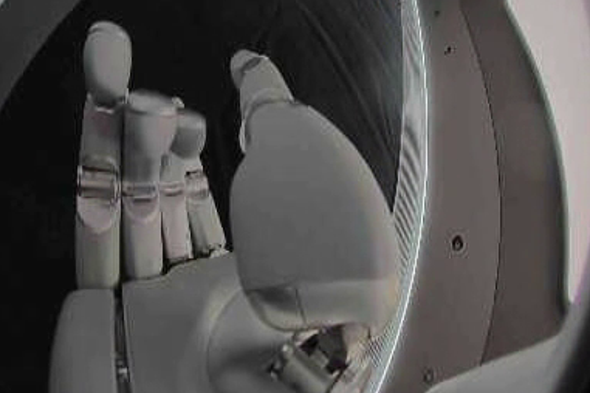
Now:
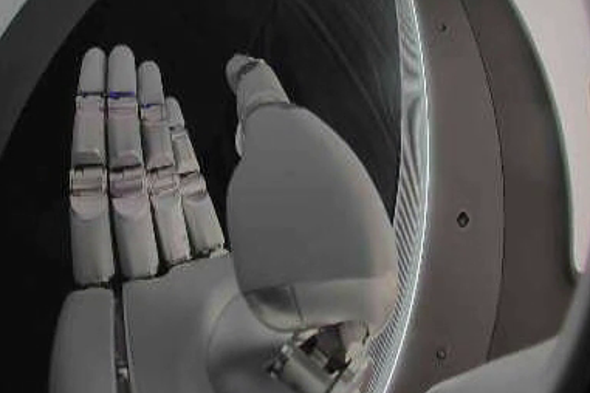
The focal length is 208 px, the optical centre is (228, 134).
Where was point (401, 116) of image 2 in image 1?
[402, 131]
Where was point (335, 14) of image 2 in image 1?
[339, 25]
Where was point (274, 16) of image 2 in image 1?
[278, 20]
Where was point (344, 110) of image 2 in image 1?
[344, 120]
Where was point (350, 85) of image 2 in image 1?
[351, 96]
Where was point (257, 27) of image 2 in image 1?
[260, 28]
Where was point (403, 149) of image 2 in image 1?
[401, 165]
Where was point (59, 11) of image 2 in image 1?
out of view
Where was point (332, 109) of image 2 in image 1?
[331, 117]
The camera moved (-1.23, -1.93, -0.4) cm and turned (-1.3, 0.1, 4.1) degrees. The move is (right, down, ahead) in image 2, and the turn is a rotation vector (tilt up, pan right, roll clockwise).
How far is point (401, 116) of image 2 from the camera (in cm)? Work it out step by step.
In image 1: (402, 131)
Lens distortion: too large to triangulate
Depth by eye ~ 127.4 cm
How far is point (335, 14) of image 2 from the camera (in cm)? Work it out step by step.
In image 1: (339, 25)
Lens distortion: too large to triangulate
Depth by eye ~ 99.1 cm
